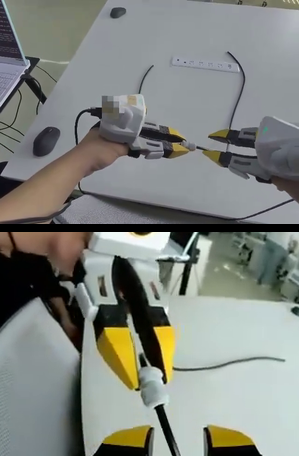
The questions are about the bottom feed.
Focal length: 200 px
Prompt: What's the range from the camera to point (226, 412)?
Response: Approx. 354 mm

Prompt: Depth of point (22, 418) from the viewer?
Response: Approx. 230 mm

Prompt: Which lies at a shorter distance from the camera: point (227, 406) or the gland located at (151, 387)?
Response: The gland located at (151, 387)

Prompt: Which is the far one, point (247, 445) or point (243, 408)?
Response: Point (243, 408)

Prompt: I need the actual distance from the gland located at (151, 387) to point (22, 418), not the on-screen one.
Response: Approx. 235 mm

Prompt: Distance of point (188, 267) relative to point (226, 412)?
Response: Approx. 624 mm

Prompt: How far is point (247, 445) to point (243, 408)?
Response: Approx. 340 mm

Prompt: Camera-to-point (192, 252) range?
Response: Approx. 699 mm

